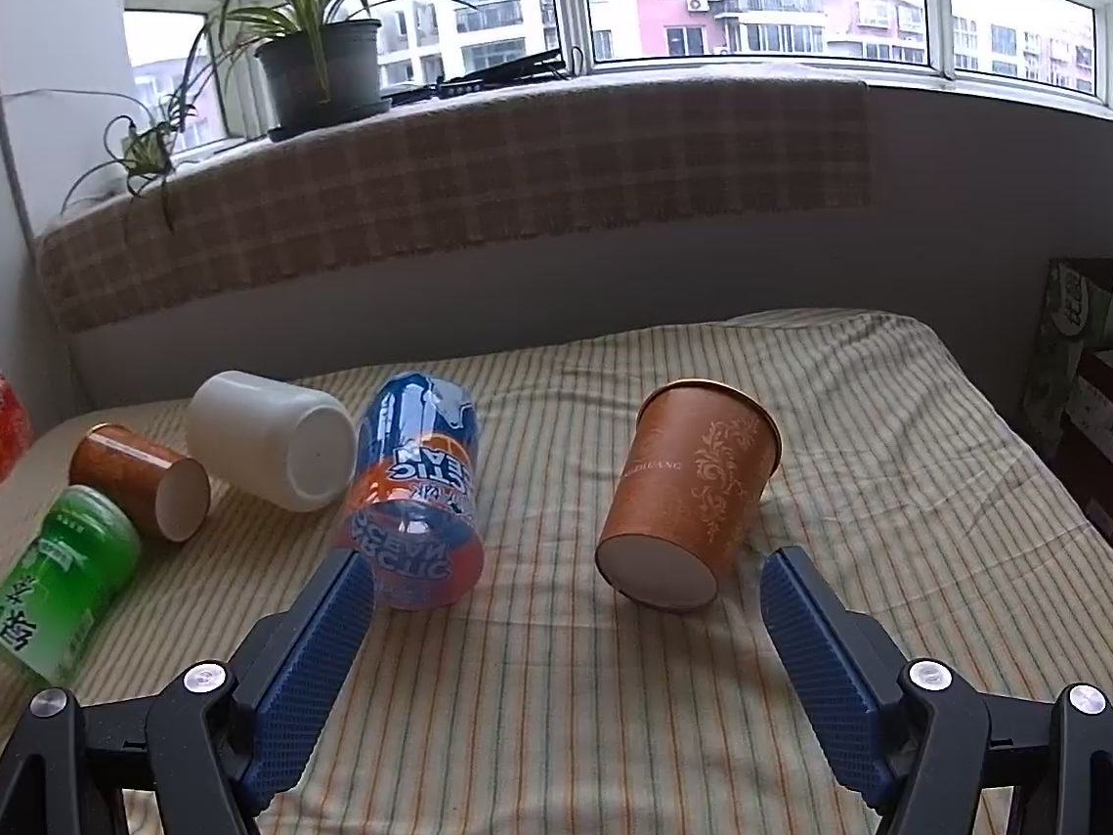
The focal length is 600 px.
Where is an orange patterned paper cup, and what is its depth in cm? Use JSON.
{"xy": [687, 492], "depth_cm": 22.1}
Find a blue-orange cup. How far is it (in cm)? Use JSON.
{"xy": [418, 492], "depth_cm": 23.0}
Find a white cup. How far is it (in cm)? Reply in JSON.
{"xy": [272, 438], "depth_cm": 28.5}
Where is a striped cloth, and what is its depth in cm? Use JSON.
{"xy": [579, 722], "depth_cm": 19.7}
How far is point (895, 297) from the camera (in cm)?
55.7
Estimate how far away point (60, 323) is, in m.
0.527
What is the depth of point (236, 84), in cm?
101.0
